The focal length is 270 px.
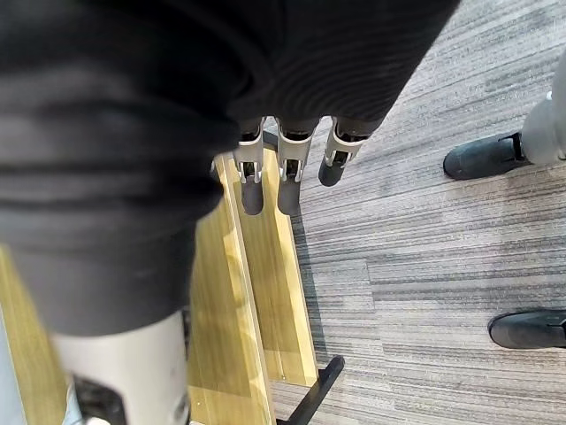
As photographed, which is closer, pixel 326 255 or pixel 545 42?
pixel 545 42

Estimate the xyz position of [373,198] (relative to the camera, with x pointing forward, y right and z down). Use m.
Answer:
(0.572, 0.210, -0.051)

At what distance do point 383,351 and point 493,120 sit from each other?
50.0 cm

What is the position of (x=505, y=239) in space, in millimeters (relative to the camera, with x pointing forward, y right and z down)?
(460, 398, 30)

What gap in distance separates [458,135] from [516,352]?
39.8 centimetres

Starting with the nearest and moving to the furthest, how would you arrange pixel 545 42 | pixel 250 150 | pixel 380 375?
pixel 250 150
pixel 545 42
pixel 380 375

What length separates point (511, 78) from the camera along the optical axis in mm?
432

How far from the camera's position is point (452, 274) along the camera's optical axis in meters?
0.51

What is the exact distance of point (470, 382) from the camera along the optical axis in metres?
0.51

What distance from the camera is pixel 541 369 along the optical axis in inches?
17.55

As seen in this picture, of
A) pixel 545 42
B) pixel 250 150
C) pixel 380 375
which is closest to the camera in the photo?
pixel 250 150

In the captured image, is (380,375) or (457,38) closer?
(457,38)

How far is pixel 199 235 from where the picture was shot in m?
0.45

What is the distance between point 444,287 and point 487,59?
0.41 metres

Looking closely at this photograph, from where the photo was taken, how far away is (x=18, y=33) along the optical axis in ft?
0.10

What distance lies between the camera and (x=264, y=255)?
614 millimetres

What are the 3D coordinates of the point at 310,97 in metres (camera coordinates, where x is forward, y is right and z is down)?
(0.068, 0.009, -0.032)

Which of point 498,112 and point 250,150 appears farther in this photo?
point 498,112

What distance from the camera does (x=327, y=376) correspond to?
0.58 metres

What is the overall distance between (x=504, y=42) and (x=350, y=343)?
652 millimetres

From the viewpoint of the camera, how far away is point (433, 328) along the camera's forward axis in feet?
1.75

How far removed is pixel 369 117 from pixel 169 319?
0.08m

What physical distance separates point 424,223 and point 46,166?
58.4 centimetres
